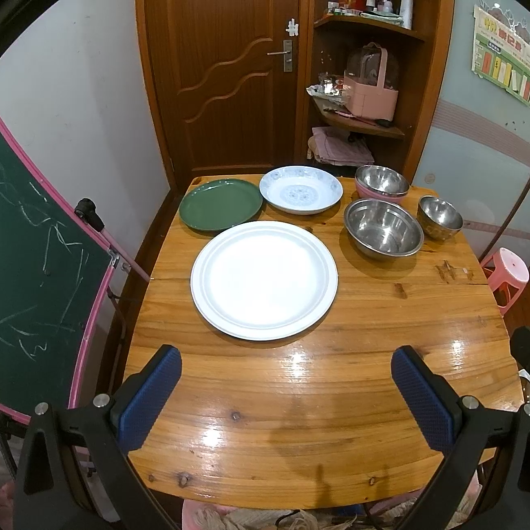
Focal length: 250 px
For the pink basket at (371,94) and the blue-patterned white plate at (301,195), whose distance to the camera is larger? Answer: The pink basket.
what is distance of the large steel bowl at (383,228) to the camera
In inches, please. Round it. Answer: 18 inches.
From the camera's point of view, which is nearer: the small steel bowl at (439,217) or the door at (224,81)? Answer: The small steel bowl.
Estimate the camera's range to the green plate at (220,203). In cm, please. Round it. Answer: 50 centimeters.
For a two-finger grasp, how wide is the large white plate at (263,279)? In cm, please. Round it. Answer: 23 centimeters.
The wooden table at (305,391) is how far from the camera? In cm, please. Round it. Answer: 29 centimeters.
